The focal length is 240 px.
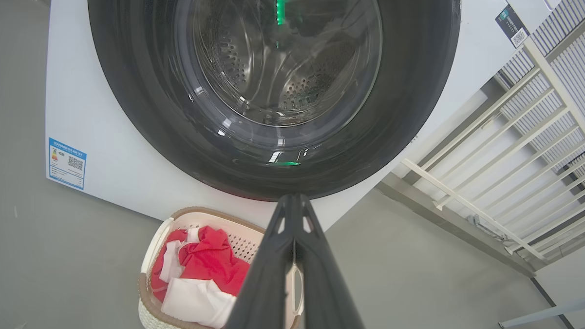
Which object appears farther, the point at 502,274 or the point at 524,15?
the point at 502,274

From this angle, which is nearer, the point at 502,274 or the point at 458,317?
the point at 458,317

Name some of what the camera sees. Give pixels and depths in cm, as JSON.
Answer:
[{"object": "white railing", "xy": [517, 153], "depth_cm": 150.2}]

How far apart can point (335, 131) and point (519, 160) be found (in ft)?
5.929

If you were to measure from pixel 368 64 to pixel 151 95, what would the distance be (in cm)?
34.4

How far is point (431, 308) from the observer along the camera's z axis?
96.3cm

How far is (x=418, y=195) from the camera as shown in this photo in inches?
69.44

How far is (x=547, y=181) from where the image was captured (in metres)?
1.592

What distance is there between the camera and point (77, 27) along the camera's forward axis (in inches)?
13.29

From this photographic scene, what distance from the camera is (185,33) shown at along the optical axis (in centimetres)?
37.4

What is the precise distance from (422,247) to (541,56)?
1.125 metres

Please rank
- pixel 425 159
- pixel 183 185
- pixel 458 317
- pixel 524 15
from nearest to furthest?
pixel 524 15, pixel 183 185, pixel 458 317, pixel 425 159

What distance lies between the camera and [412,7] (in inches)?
12.40

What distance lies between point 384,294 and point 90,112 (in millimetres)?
1022

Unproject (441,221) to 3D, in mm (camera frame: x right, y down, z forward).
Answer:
(1108, 424, 1710)

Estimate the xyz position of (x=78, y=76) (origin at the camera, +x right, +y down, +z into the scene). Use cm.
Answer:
(-34.4, -14.3, 37.6)

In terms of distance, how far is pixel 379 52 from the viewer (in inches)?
14.26

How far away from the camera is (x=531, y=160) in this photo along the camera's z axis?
1508mm
